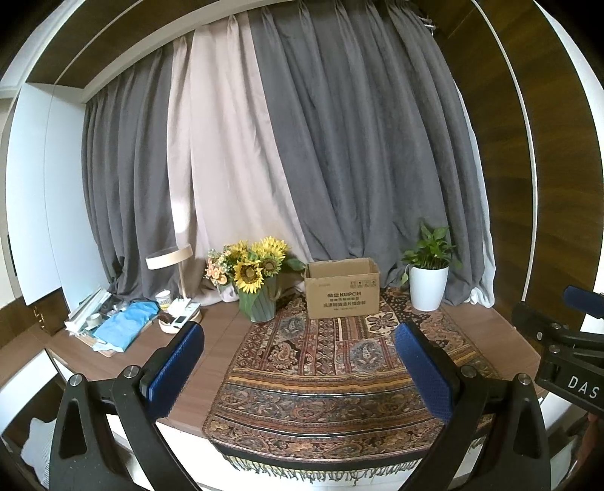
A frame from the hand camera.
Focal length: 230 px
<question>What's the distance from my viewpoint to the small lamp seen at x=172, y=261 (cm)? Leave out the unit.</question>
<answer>66</answer>
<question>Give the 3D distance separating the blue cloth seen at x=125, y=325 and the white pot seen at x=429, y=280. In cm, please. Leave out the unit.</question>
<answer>110</answer>
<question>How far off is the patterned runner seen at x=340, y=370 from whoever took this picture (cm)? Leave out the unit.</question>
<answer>49</answer>
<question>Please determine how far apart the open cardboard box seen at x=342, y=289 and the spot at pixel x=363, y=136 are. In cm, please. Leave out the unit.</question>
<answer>49</answer>
